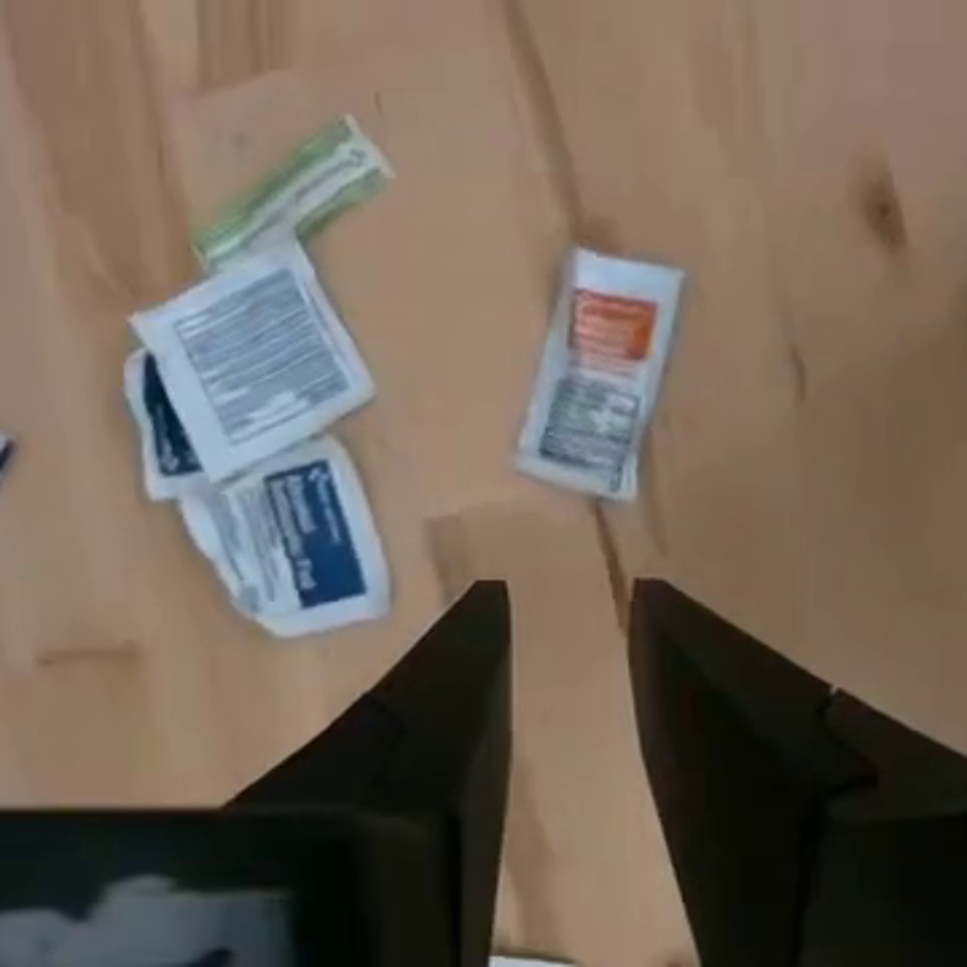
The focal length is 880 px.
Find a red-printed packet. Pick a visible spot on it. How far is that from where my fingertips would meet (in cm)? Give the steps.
Where the fingertips would meet: at (589, 634), depth ~ 10.9 cm
Red-printed packet: at (597, 374), depth ~ 22.4 cm
Ahead = object depth - fingertip depth = 22.4 - 10.9 = 11.5 cm
Right of the fingertips ~ 1.3 cm
Down from the fingertips ~ -4.7 cm
Straight-line distance = sqrt(ahead**2 + right**2 + down**2) = sqrt(11.5**2 + 1.3**2 + (-4.7)**2) = 12.5 cm
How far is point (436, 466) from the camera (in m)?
0.235
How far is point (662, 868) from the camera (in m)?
0.234
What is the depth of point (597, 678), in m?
0.233
